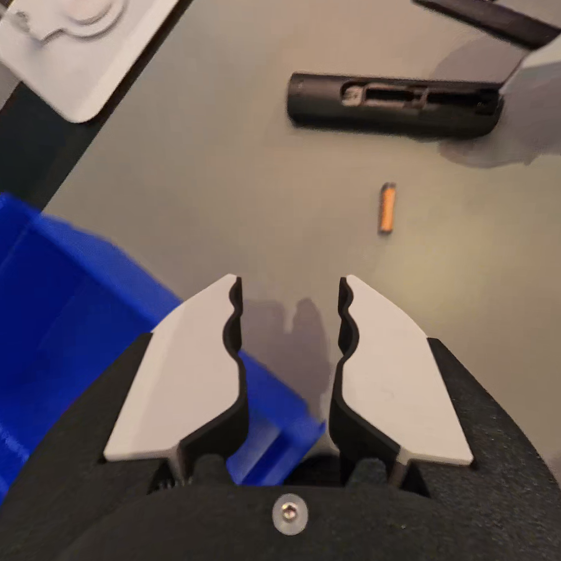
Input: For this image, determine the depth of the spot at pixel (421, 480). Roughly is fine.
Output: Approximately 6 centimeters
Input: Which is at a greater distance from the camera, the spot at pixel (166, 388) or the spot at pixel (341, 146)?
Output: The spot at pixel (341, 146)
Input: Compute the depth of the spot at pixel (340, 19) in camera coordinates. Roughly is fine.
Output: Approximately 30 centimeters
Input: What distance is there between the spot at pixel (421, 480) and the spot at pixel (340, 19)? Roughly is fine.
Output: Approximately 37 centimeters
